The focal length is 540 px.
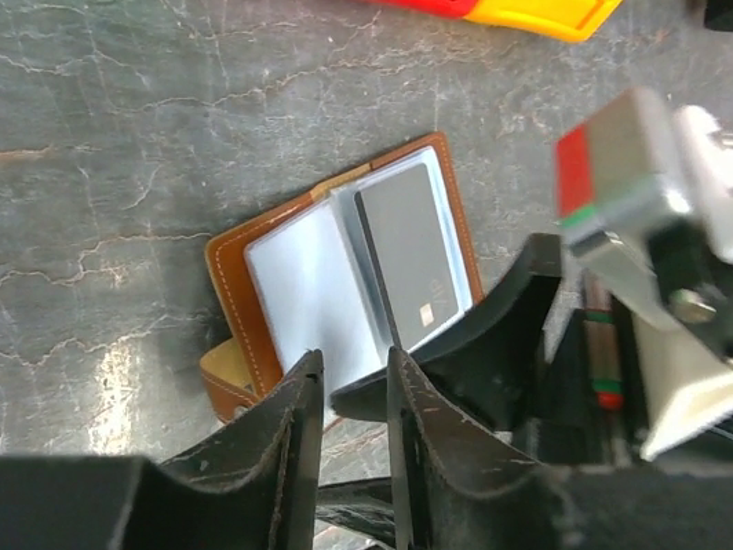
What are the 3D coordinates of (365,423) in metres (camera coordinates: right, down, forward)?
(0.000, 0.077, 0.276)

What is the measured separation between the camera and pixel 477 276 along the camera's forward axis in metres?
0.323

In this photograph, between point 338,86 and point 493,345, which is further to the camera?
point 338,86

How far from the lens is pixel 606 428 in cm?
13.4

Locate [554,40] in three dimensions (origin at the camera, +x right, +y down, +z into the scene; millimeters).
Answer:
(128, -159, 372)

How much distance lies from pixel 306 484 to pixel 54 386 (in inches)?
5.06

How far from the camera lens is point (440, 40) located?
0.296m

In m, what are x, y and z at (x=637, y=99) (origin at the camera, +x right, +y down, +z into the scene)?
(0.058, -0.038, 0.117)

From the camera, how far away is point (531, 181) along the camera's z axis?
1.195 ft

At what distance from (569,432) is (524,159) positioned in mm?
257

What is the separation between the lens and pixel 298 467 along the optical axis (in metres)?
0.081

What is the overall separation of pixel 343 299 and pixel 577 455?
141 mm

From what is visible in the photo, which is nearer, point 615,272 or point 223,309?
point 615,272

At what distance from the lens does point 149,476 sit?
0.111ft

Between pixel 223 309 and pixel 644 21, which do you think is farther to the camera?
pixel 644 21

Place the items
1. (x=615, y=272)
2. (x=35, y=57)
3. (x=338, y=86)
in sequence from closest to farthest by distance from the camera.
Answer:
(x=615, y=272) < (x=35, y=57) < (x=338, y=86)

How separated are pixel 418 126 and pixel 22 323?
20.4 centimetres

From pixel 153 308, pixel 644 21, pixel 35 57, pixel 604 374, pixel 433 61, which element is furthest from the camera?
pixel 644 21

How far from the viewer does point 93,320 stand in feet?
0.608

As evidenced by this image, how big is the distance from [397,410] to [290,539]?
0.126 feet

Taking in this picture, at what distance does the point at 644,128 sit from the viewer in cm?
11.0

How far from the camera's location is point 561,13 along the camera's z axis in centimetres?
30.5

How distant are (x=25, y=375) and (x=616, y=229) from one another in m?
0.178
